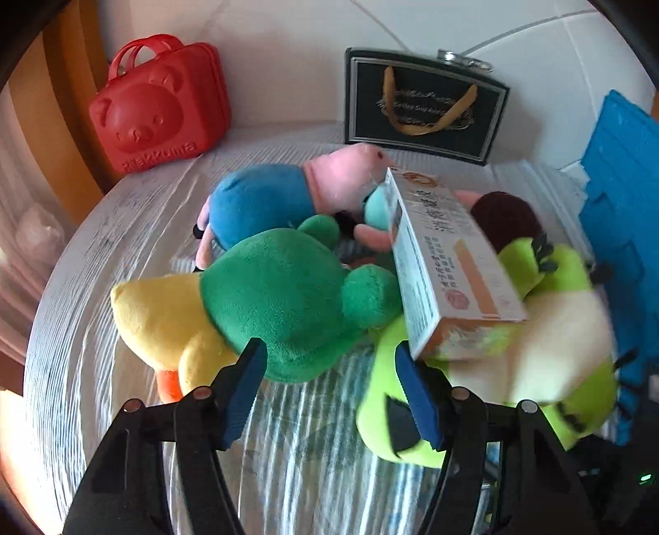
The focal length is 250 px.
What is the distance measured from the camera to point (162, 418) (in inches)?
2.50

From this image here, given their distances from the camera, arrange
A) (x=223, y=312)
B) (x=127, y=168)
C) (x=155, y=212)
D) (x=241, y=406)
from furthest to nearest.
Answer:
(x=127, y=168) > (x=155, y=212) > (x=223, y=312) > (x=241, y=406)

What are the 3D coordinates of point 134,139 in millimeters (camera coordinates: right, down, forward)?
(-371, -266, 321)

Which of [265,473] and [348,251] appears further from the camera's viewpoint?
[348,251]

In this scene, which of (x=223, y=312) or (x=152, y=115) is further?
(x=152, y=115)

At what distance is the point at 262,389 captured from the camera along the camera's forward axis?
0.200m

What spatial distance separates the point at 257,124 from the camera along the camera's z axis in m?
0.489

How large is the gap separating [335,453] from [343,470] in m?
0.017

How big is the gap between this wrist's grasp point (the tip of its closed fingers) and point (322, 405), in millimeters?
95

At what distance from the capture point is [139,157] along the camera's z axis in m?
0.372

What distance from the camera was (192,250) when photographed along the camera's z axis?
28.5 centimetres

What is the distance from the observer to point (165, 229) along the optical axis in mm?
309

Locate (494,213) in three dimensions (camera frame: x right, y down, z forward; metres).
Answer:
(0.153, -0.060, 0.191)

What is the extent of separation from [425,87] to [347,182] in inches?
10.53

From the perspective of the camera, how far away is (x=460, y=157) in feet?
1.275

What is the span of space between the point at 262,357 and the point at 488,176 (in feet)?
1.553

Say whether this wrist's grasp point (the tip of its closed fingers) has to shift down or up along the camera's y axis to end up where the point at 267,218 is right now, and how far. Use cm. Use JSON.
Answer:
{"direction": "up", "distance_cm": 8.5}

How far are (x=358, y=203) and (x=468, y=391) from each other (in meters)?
0.189

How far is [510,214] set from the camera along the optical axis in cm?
19.4

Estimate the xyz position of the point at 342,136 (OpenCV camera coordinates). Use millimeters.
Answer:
(26, -272, 433)

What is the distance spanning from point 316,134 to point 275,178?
310 millimetres

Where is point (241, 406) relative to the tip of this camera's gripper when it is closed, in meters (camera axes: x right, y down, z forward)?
(-0.031, 0.012, -0.050)

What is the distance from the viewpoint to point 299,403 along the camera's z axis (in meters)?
0.194

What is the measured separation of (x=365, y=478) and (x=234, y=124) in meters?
0.675

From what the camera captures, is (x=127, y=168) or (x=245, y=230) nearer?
(x=245, y=230)

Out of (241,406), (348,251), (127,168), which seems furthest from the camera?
(127,168)

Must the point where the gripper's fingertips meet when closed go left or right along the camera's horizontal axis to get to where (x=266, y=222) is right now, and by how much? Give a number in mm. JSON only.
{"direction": "left", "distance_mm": 51}
